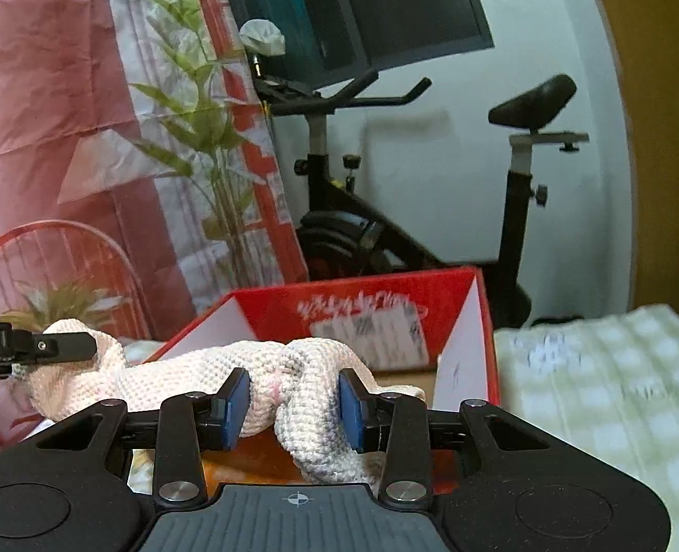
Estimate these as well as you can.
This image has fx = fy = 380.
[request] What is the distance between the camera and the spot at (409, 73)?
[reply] Its depth is about 1138 millimetres.
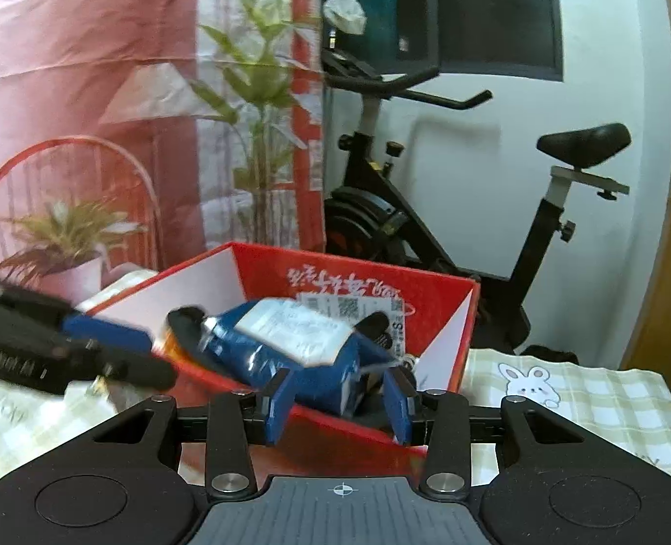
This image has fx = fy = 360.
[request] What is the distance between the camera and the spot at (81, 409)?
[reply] Its depth is about 322 millimetres.
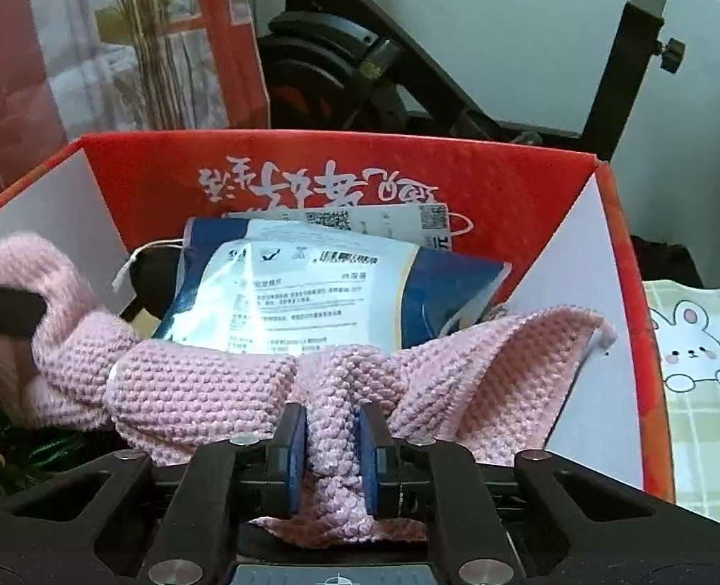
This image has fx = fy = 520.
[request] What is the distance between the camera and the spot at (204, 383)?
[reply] Its depth is about 149 millimetres.
